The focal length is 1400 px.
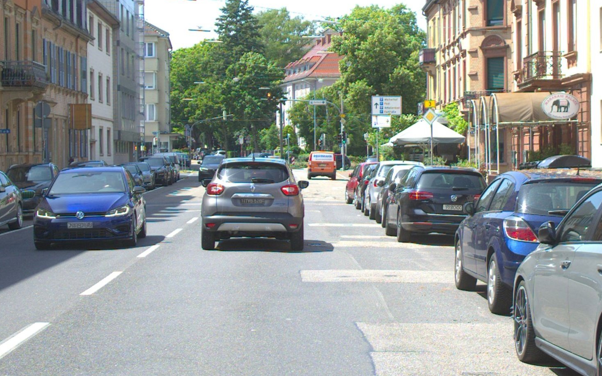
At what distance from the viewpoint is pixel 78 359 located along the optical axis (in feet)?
35.7

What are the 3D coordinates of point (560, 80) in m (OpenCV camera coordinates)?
(8.52, -3.51, 46.12)

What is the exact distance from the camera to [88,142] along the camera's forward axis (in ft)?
234

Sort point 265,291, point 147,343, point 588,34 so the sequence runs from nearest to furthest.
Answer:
point 147,343 → point 265,291 → point 588,34

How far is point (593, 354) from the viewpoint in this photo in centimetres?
869

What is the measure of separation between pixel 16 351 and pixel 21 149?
144 ft

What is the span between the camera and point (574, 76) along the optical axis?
46.7 meters

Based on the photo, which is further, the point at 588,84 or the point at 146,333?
the point at 588,84

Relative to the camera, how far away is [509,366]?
10803mm

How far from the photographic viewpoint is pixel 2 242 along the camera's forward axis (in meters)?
28.1

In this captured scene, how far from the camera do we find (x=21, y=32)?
5420 centimetres

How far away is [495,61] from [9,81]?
28271mm

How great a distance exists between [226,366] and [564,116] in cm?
3435

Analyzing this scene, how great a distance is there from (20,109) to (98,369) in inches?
1703

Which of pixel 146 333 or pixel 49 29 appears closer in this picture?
pixel 146 333

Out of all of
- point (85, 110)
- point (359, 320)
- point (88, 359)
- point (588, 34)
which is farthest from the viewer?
point (85, 110)

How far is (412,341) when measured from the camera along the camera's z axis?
12.3 meters

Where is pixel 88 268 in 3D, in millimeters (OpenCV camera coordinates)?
(-3098, 1167, 20437)

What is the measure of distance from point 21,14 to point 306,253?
109 feet

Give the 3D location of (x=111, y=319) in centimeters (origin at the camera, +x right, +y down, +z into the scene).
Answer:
(-186, 128, 1374)

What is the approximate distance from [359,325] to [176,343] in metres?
2.23

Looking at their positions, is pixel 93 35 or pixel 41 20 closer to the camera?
pixel 41 20

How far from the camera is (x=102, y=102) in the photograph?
75511mm
